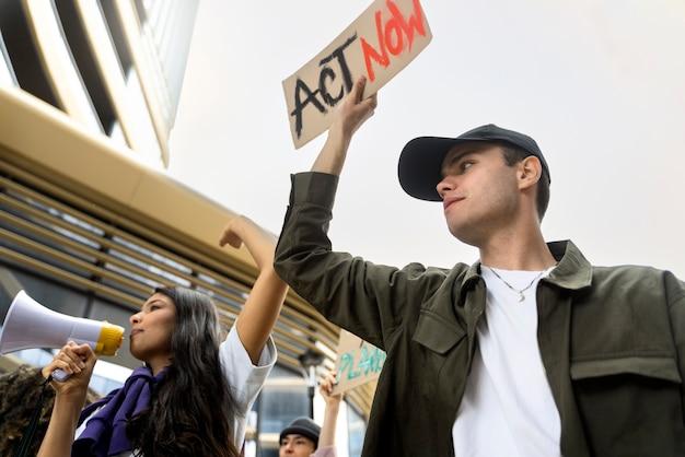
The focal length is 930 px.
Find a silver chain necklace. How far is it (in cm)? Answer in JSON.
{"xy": [514, 289], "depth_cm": 164.4}
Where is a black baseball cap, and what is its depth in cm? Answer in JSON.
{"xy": [436, 150], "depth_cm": 184.8}
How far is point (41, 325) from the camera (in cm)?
201.0
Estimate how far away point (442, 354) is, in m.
1.56
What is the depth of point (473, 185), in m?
1.75
